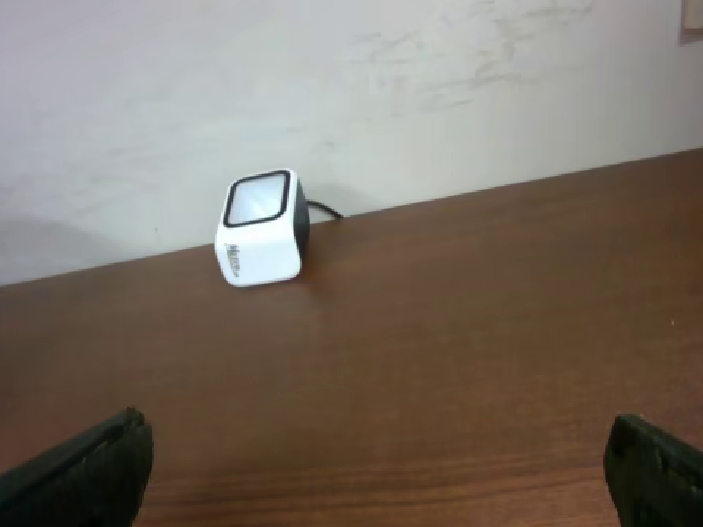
Operator: Which of these is closer to the viewer: pixel (x=163, y=401) or pixel (x=320, y=489)?
Robot: pixel (x=320, y=489)
Operator: Checking: how far is pixel (x=494, y=62) from my camera right now (inches)? Number only.
Robot: 21.0
Operator: Which is at a greater distance from the camera, pixel (x=523, y=368) or pixel (x=103, y=47)?
Robot: pixel (x=103, y=47)
Operator: From the camera, how far is pixel (x=30, y=100) (inches)? Number only.
Robot: 23.6
Operator: Between pixel (x=30, y=100) and pixel (x=320, y=489), how far is it (inches)? Number only.
Robot: 23.3
Operator: How far off is pixel (x=548, y=73) from whoever took this picture (inches)? Number only.
Robot: 21.0
Operator: Pixel (x=163, y=401) and pixel (x=494, y=62): distance (inches)? Number only.
Robot: 19.2
